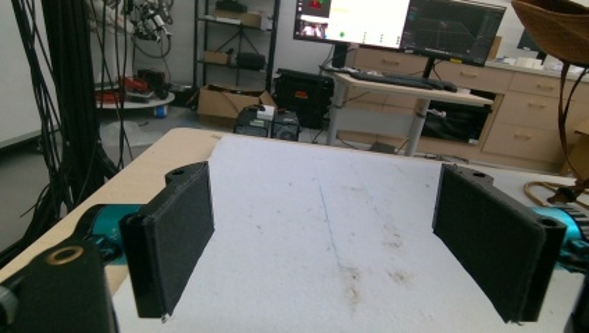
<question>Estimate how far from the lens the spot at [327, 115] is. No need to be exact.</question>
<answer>~9 ft.</answer>
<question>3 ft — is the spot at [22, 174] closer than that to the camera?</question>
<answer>No.</answer>
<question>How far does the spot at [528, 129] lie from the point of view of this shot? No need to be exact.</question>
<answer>~9 ft.</answer>
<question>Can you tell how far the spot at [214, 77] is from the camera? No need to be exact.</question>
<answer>~11 ft.</answer>
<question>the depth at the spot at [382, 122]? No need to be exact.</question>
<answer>~7 ft.</answer>
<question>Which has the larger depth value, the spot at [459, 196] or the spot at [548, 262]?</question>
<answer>The spot at [459, 196].</answer>
